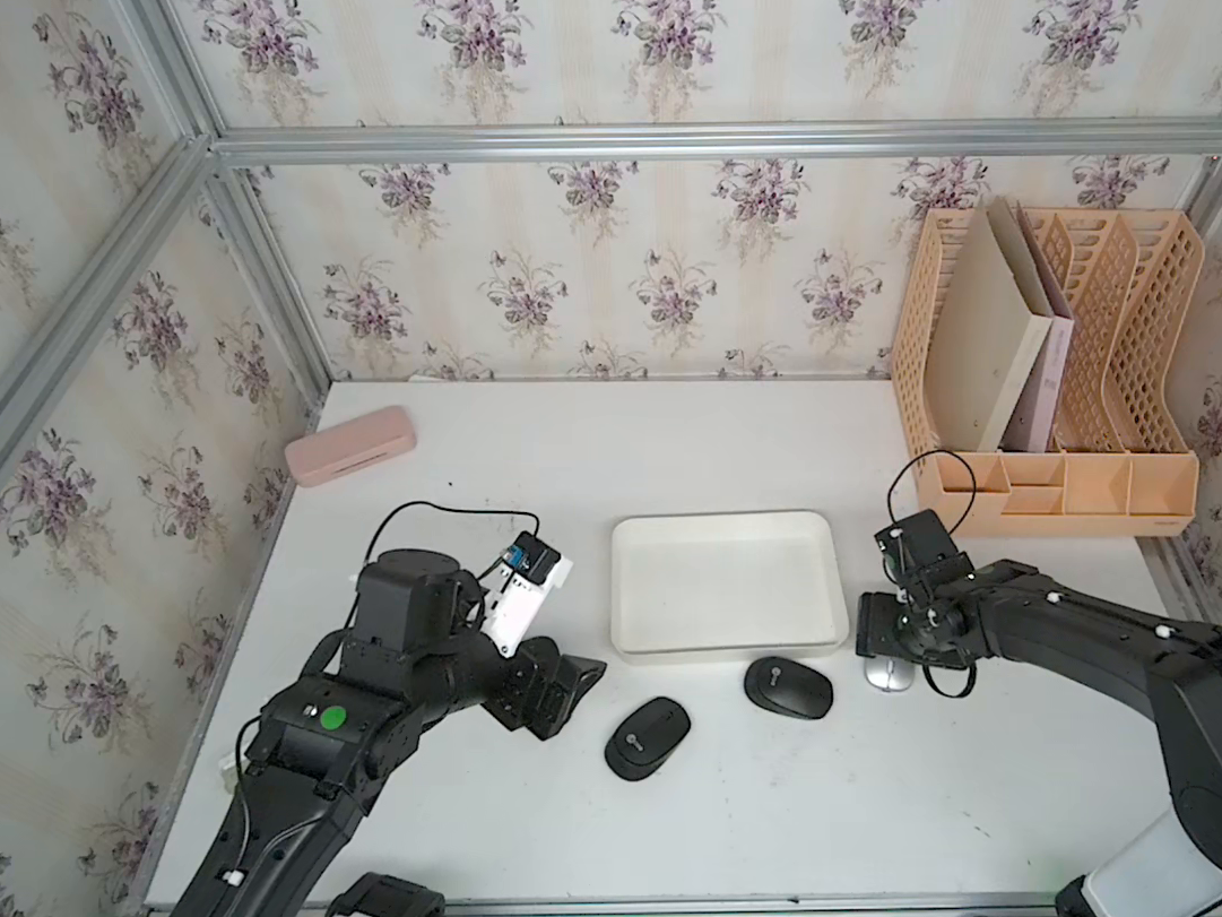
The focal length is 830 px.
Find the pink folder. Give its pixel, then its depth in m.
(1033, 427), 1.002 m
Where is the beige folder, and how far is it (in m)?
(989, 314), 1.003 m
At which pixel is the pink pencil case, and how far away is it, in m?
(332, 450), 1.115 m
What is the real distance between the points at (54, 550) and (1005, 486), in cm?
99.4
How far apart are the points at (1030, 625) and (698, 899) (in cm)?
42.7
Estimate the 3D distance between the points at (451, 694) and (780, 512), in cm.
54.2
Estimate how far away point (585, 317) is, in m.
1.186
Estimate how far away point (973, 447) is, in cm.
103.4
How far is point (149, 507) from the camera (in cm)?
88.8
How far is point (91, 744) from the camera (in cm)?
79.3
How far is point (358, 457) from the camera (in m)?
1.110
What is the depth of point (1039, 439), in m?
1.011
